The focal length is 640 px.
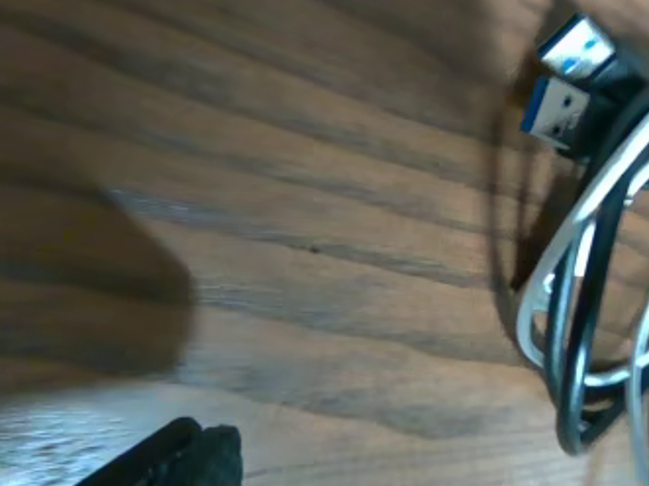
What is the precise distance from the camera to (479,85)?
4.97 inches

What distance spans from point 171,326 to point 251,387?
20 millimetres

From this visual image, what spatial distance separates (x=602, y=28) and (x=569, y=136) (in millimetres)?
27

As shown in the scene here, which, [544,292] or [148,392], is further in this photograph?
[544,292]

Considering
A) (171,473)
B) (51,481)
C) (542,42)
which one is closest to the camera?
(171,473)

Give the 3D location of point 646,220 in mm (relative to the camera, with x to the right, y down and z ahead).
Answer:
(90, -6, 166)

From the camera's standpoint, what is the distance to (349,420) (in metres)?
0.134

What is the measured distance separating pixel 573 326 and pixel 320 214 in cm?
6.9

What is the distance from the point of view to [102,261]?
0.103 m

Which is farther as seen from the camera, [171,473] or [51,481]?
[51,481]

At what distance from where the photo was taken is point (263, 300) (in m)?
0.117

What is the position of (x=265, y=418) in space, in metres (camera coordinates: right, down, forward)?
(-0.010, 0.033, 0.124)

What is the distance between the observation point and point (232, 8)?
10.1 cm

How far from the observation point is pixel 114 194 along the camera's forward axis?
101 mm

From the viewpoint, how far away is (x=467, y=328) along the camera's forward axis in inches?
5.65

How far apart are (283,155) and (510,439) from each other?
10.0 centimetres

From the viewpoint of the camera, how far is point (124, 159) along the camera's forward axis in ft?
0.328

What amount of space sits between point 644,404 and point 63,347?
0.543 feet

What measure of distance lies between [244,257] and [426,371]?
0.172ft

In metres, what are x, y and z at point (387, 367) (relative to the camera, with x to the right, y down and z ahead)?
(0.014, 0.026, 0.135)

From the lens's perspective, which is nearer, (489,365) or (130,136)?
(130,136)

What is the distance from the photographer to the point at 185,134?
103 mm

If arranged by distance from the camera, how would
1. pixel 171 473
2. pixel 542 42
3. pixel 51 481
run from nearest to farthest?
pixel 171 473 < pixel 51 481 < pixel 542 42
